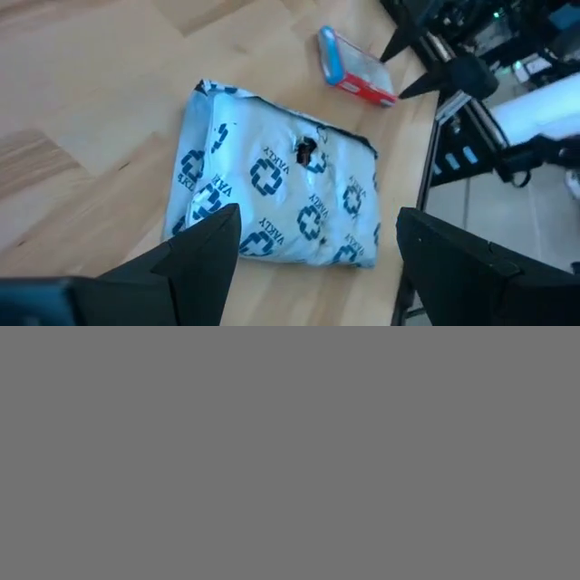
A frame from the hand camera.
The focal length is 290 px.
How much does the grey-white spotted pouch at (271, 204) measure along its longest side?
close to 7.3 in
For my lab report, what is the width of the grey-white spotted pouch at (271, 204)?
Just about 4.6 in.
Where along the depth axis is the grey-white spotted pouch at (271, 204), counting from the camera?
Close to 8.1 in.
